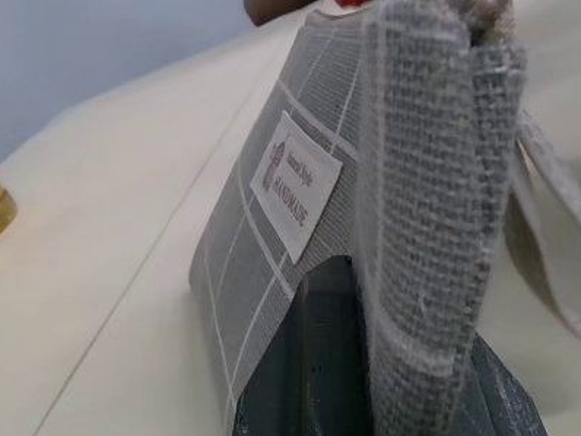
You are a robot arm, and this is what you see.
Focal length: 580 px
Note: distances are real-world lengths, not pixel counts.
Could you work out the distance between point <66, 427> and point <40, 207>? Measured in 3D, the distance from point <66, 427> to point <40, 207> is 30.6 cm.
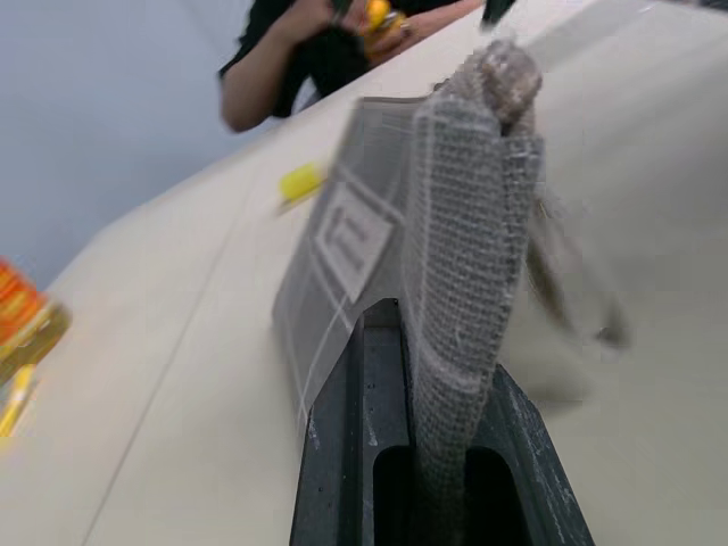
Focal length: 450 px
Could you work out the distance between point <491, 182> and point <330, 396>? Measured in 3D, the distance from point <491, 182> to point <330, 396> is 3.8 cm.
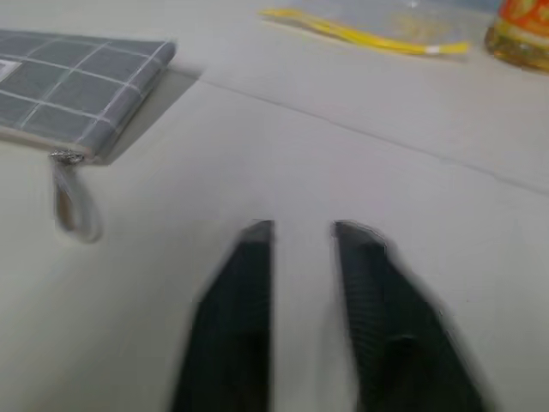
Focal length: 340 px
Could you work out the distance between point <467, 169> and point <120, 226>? Measured in 3D, the distance from point <467, 169> to point <120, 226> is 21.9 cm.
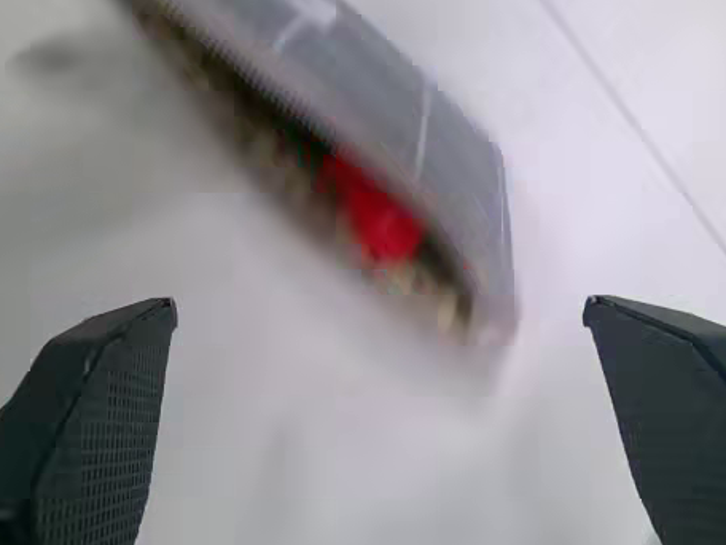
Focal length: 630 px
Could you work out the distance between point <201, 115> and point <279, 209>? Measured in 3D, the distance from point <201, 115> to point <279, 209> is 4.1 cm.
